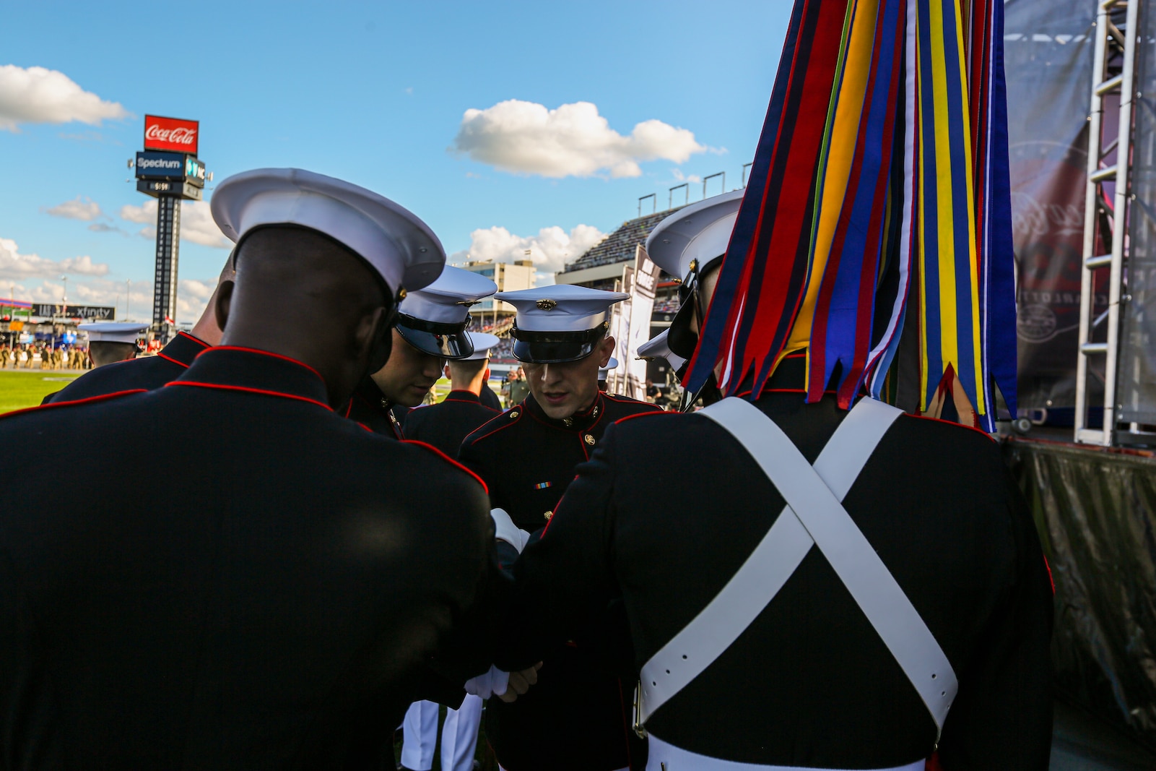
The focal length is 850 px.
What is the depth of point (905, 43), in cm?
104.9
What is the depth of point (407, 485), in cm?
86.4
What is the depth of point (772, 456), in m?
0.897
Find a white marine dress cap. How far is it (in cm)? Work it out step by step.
Pixel: (334, 220)
Edges: (221, 183), (442, 257)
Apparent size = √((442 - 221)² + (257 - 183)²) = 233 px
Actual size ≈ 26.6 cm
Distance = focal length · actual size / apparent size = 850 · 26.6 / 233 = 97.0 cm
